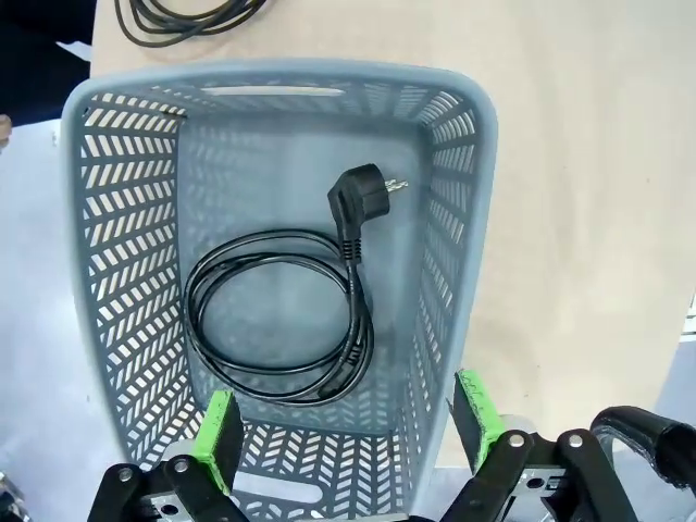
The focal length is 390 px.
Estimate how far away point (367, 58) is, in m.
0.26
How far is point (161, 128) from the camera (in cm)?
25.7
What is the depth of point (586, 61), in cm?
24.3
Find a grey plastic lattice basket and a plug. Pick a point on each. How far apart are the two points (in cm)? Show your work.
Grey plastic lattice basket: at (187, 158), depth ≈ 28.9 cm
Plug: at (359, 198), depth ≈ 24.7 cm
Offset in the image plane ≈ 14.2 cm
Depth offset = 28.9 - 24.7 = 4.2 cm
Distance = √(offset in the image plane² + depth offset²) = √(14.2² + 4.2²) = 14.8 cm
